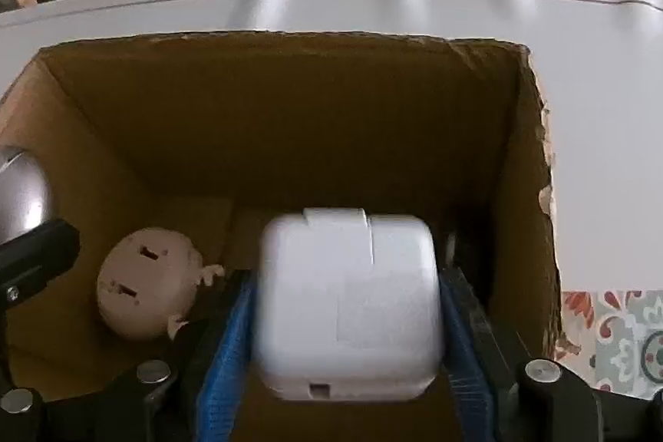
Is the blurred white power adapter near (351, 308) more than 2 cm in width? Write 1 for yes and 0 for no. 1
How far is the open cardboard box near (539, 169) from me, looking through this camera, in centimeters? 13.6 cm or so.
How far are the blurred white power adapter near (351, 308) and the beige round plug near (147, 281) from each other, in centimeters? Estimated: 17.7 cm.
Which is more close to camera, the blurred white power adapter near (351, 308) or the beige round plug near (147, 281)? The blurred white power adapter is closest.
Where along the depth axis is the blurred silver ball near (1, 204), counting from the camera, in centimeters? I'd say 13.1 cm.
